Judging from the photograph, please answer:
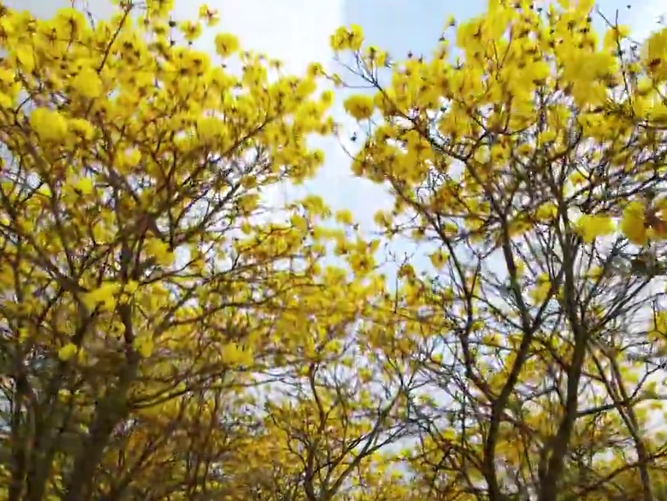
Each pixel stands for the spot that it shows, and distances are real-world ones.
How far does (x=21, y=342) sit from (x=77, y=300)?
426 mm

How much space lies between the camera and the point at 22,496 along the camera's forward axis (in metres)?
4.57

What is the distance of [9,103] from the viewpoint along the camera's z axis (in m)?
3.74

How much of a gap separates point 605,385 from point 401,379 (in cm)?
162

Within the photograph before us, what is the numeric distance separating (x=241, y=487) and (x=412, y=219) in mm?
3070

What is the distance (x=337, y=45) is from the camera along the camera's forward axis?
4.06 metres

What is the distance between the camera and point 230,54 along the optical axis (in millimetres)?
4294

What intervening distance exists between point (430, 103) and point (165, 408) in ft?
9.72

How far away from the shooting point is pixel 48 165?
4.05m

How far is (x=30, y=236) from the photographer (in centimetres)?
360

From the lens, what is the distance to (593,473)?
3.77 m

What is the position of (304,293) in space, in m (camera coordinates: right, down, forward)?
(-0.22, 0.33, 4.99)

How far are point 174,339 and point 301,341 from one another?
51.0 inches

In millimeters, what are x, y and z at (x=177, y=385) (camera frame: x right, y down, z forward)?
(-947, 823, 4003)

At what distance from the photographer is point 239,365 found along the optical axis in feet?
12.7

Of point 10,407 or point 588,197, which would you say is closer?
point 588,197

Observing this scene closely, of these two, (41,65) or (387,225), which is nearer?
(41,65)

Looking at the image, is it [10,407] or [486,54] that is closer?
[486,54]

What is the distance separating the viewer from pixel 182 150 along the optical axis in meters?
4.39

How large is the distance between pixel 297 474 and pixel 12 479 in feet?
11.0

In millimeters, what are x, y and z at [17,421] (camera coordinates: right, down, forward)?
(-2016, 1091, 4252)
